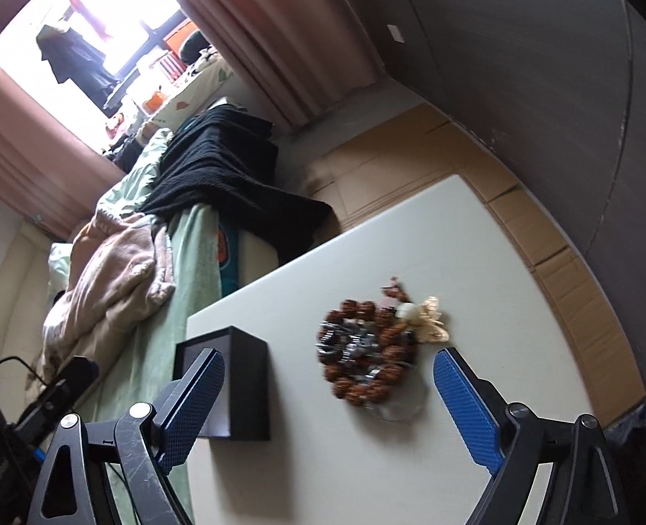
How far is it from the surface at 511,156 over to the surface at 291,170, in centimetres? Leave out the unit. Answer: 98.0
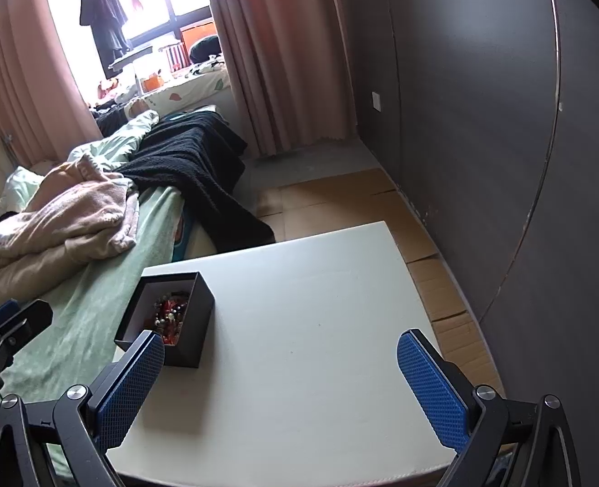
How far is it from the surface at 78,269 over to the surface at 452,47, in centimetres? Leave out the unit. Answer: 104.9
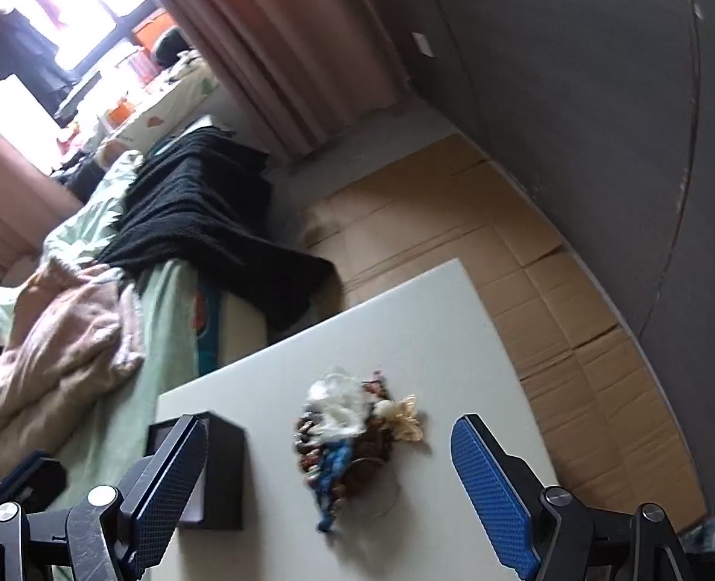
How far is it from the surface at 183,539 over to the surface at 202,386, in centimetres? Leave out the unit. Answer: 19.4
